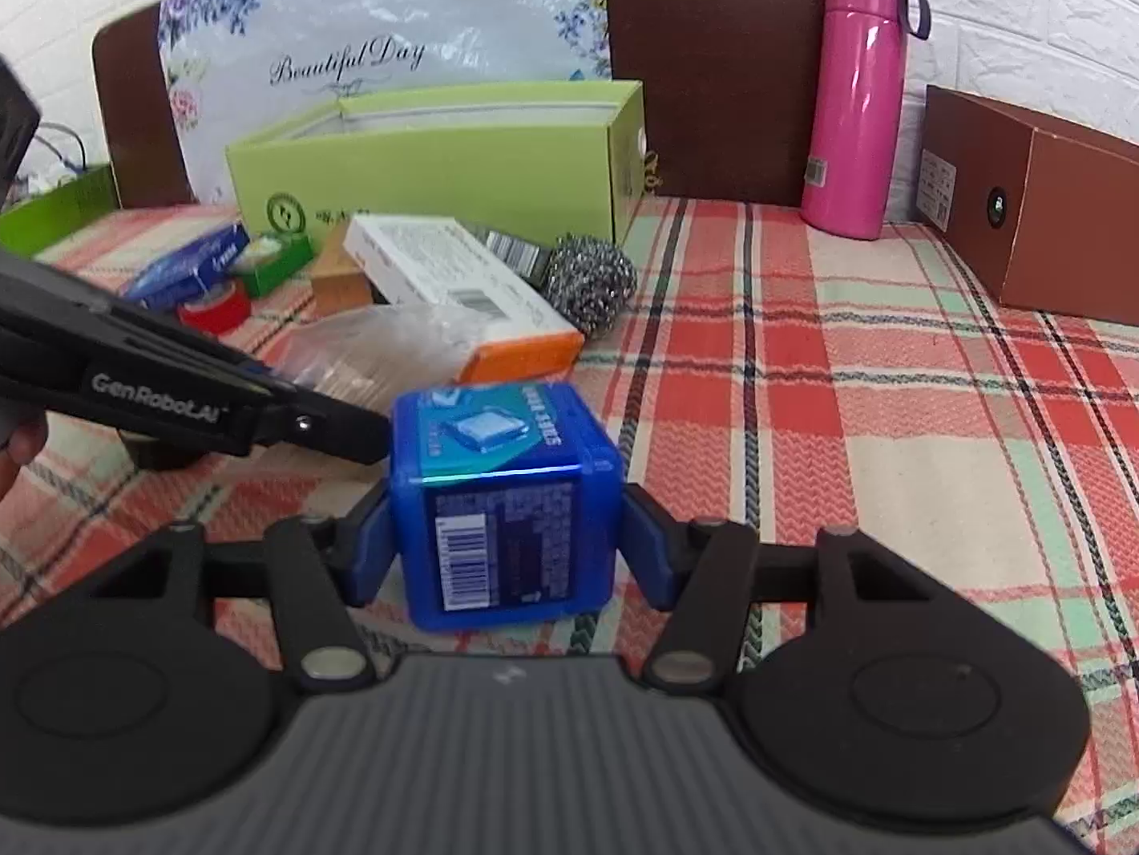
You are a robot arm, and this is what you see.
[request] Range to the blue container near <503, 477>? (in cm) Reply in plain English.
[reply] It's about 11.9cm away.
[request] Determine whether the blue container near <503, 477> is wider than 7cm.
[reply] Nope
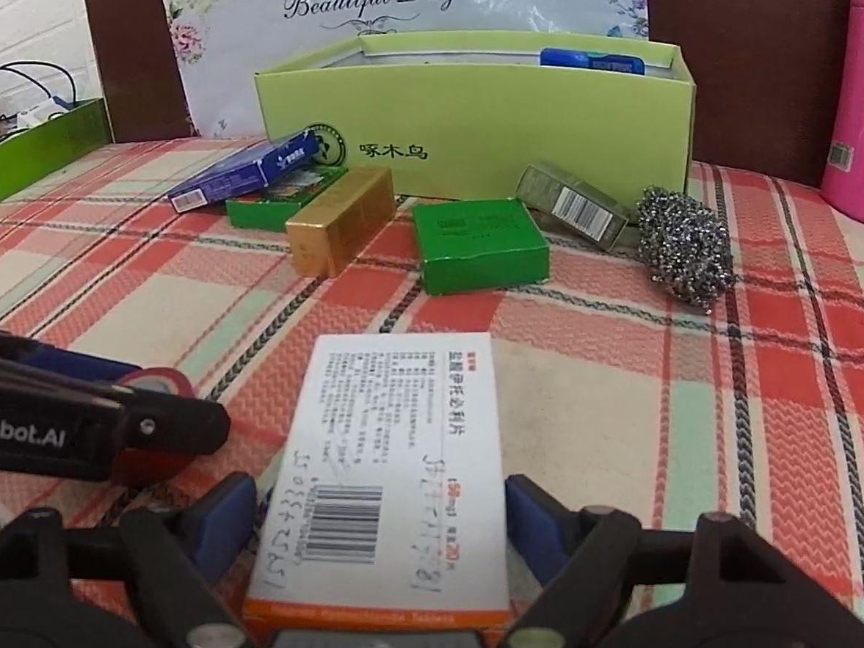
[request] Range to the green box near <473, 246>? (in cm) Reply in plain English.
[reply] It's about 25.2cm away.
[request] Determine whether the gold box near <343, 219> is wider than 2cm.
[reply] Yep
